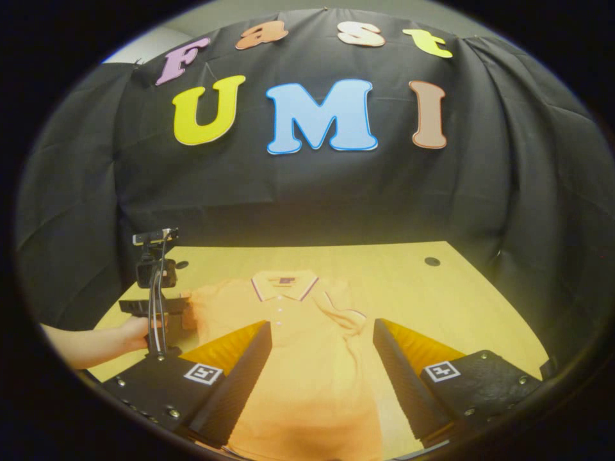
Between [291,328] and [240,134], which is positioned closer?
[291,328]

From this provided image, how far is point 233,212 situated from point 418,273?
640 millimetres

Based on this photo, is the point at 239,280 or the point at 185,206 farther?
the point at 185,206

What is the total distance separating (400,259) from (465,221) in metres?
0.339

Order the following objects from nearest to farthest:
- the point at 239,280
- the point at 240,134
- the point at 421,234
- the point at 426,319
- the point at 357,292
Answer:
the point at 426,319
the point at 357,292
the point at 239,280
the point at 240,134
the point at 421,234

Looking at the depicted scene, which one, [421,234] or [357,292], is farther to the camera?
[421,234]

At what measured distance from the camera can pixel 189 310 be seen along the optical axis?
0.408 m

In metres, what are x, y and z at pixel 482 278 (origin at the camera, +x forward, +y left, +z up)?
(0.425, -0.521, -0.161)

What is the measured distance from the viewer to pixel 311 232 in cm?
69.5

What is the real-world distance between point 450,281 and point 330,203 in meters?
0.460

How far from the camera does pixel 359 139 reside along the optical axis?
56.0 centimetres

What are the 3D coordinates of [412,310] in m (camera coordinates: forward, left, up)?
(0.386, -0.237, -0.207)

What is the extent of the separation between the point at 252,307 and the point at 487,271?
887 mm

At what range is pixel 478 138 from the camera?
0.472m

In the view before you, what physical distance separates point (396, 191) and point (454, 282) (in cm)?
37.4

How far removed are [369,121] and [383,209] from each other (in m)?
0.334

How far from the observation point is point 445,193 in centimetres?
59.7

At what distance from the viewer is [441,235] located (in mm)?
661

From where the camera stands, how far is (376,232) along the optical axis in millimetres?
679

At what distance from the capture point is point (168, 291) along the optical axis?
47.4cm

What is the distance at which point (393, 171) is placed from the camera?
0.591m

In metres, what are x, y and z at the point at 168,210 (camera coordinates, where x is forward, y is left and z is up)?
(0.692, 0.570, 0.097)

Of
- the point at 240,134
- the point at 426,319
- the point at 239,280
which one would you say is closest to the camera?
the point at 426,319
